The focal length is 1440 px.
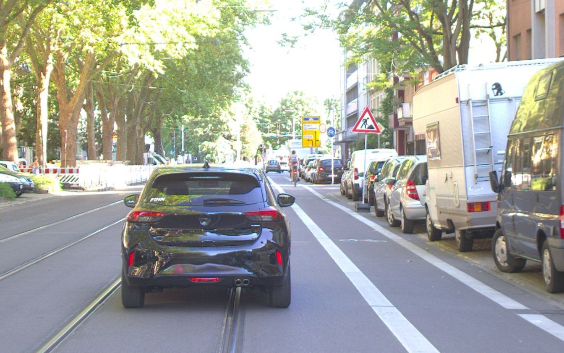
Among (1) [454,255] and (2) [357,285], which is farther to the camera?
(1) [454,255]

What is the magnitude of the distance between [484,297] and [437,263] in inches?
185

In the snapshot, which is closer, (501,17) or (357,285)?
(357,285)

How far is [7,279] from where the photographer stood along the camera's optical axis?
60.7ft

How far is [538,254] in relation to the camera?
18.3 m

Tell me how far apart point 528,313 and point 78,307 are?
462cm

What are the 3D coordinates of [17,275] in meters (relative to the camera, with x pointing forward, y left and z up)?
(18.90, 3.48, -1.29)

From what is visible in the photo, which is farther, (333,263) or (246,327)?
(333,263)

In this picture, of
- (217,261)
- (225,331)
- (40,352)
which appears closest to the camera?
(40,352)

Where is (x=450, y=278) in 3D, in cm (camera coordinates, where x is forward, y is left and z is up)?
(1868, -218, -131)

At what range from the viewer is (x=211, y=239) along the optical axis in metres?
13.5

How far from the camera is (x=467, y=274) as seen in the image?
64.0 feet

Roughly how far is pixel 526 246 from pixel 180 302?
274 inches

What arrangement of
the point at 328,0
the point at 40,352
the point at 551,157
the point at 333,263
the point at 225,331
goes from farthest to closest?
1. the point at 328,0
2. the point at 333,263
3. the point at 551,157
4. the point at 225,331
5. the point at 40,352

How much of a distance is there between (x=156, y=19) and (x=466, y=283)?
55.3 meters

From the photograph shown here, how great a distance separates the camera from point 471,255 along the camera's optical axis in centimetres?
2311

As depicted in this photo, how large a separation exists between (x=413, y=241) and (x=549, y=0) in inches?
1076

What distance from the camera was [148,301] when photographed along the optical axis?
1386 cm

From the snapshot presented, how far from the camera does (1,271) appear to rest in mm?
19410

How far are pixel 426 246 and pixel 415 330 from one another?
40.6 feet

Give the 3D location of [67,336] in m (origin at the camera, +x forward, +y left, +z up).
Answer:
(12.29, 1.83, -1.36)

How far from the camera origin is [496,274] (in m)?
19.5

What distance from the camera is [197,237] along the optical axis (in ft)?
44.4
